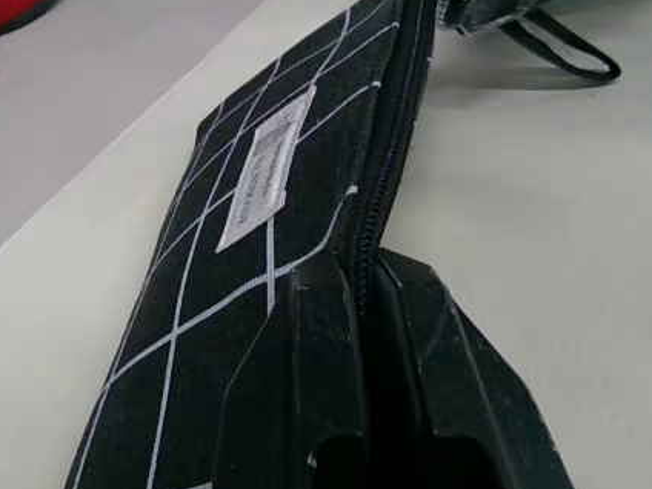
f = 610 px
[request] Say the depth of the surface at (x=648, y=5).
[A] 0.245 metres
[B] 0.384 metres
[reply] A
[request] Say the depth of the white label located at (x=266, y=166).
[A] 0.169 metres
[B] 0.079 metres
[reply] A
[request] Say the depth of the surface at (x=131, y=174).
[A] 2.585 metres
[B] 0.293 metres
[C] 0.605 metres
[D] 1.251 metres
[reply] B
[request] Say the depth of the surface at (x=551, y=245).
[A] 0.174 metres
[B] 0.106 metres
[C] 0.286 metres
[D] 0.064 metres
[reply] A
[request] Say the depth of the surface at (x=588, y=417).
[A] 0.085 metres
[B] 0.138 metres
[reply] B
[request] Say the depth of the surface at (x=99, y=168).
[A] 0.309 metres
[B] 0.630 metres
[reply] A
